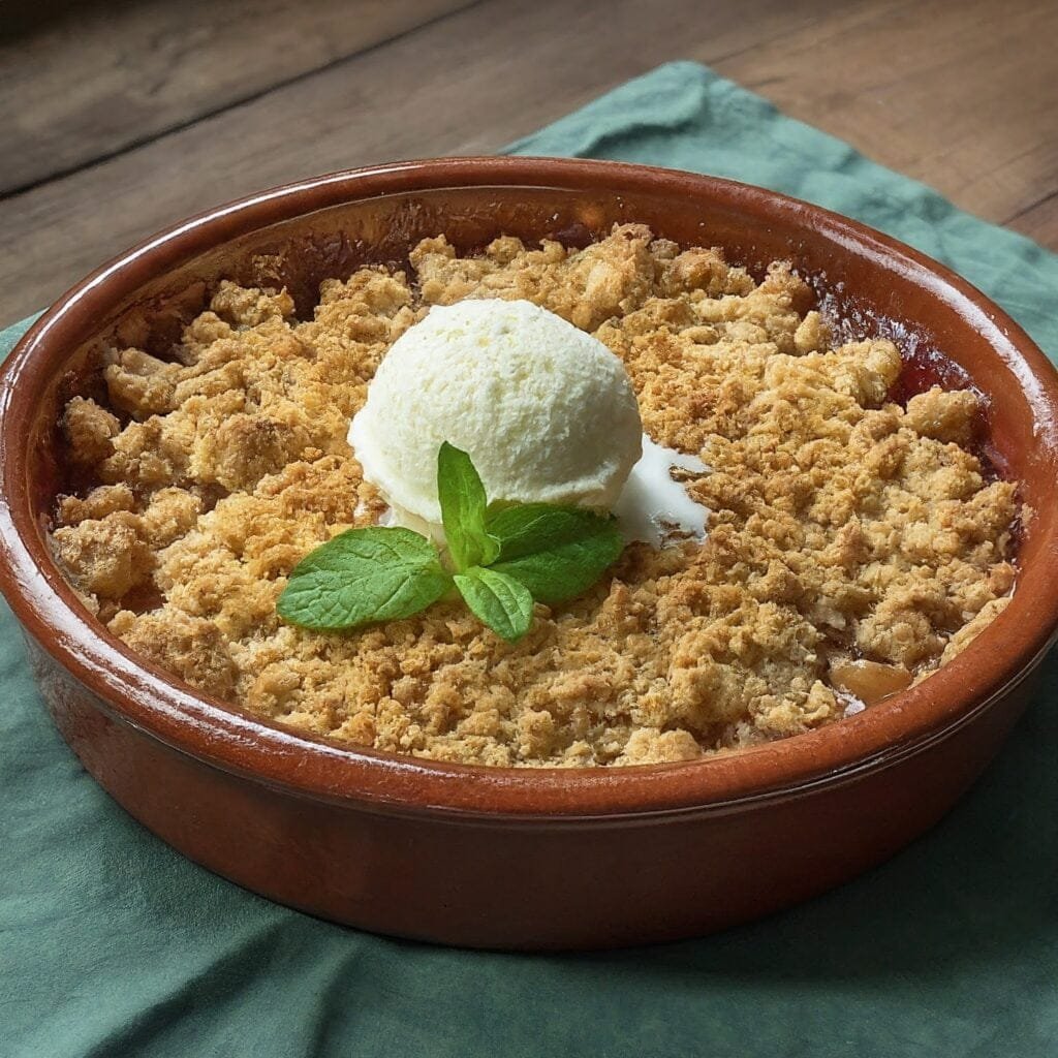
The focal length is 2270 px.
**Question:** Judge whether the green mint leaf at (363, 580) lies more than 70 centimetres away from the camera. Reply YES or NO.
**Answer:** NO

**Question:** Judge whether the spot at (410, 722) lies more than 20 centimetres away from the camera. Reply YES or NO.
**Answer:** YES

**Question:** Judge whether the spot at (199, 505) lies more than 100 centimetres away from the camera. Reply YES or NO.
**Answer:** NO

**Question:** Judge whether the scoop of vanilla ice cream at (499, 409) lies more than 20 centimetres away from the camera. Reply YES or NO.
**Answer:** YES

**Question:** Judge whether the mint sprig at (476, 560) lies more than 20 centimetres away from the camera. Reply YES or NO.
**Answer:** YES

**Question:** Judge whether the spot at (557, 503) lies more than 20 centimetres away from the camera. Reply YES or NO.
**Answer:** YES

